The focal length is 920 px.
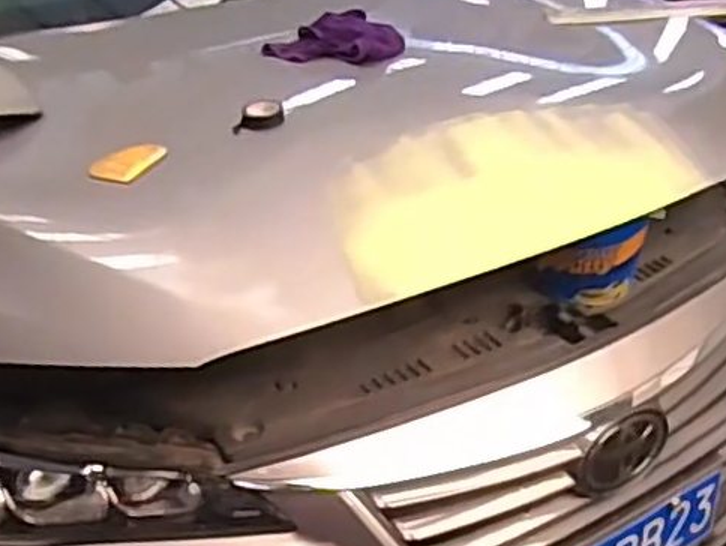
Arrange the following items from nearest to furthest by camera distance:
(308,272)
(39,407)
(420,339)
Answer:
(308,272) < (39,407) < (420,339)

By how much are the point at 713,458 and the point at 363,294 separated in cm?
69.9

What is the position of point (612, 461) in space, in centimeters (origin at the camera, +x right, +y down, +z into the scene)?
(33.4, 25.1, 120.1)

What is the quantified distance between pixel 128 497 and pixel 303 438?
0.747 feet

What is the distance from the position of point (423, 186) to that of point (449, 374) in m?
0.259

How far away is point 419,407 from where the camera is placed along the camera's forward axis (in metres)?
1.172

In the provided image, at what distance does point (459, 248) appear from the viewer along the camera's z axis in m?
1.095

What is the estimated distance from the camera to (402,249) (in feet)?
3.527

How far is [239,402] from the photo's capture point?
1.159 m

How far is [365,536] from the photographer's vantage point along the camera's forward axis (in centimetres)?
108.5

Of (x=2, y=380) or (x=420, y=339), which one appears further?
(x=420, y=339)

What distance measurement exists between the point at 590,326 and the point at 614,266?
92 mm

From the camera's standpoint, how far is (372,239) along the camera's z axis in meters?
1.072

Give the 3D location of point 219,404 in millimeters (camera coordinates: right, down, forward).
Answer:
(-179, 166, 1153)

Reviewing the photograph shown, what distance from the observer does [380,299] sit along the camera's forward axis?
102.1 cm

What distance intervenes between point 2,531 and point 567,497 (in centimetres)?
71.5

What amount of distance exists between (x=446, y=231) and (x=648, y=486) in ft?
1.614

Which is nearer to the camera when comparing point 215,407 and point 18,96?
point 215,407

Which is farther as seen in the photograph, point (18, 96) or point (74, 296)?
point (18, 96)

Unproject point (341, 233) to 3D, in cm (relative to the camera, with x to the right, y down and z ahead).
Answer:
(-2.5, -4.5, 107.8)

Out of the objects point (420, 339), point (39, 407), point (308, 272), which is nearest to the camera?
point (308, 272)

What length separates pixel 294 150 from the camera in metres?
1.217

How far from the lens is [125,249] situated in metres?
1.115
